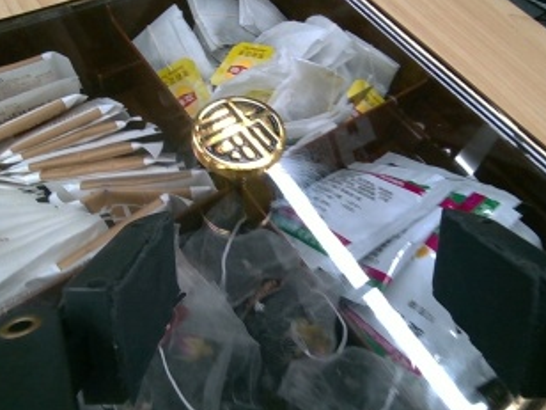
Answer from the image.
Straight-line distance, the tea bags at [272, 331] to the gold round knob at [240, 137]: 7cm.
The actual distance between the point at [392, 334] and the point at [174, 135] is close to 13cm.
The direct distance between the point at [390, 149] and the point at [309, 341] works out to 15cm.
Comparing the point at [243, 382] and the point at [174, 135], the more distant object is the point at [174, 135].
